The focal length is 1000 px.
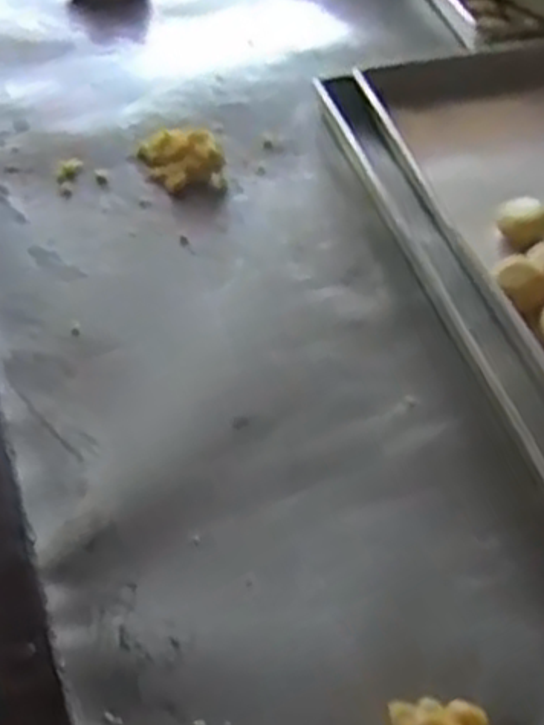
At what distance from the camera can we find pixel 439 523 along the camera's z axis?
57.7 centimetres

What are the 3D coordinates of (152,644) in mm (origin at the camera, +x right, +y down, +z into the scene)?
(-62, 145, 507)

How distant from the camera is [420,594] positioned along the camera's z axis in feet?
1.767

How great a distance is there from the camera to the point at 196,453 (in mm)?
612

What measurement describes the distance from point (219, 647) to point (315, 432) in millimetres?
172

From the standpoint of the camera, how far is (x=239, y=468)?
0.606 m

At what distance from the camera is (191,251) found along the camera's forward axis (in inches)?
30.23

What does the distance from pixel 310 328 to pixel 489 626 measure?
0.258m

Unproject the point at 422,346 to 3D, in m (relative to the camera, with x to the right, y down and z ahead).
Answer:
(0.104, -0.010, 0.695)

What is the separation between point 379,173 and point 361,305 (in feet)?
0.518

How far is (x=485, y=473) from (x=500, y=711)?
0.167 meters

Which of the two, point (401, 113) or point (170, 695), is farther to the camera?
point (401, 113)

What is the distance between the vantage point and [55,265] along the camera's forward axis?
74.7 cm

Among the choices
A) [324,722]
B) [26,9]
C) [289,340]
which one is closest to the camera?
[324,722]

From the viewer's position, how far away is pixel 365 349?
2.263 ft

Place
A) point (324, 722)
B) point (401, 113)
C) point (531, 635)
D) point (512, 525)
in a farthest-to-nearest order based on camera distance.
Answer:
1. point (401, 113)
2. point (512, 525)
3. point (531, 635)
4. point (324, 722)

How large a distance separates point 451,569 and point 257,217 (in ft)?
1.184

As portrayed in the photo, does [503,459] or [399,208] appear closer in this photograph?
[503,459]

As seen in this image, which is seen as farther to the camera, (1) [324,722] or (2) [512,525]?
(2) [512,525]

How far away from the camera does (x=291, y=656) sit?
1.651 ft

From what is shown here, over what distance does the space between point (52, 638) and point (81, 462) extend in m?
0.126

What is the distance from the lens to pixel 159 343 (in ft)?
2.246

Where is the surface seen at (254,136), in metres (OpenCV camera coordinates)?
(-0.013, -0.184, 0.871)
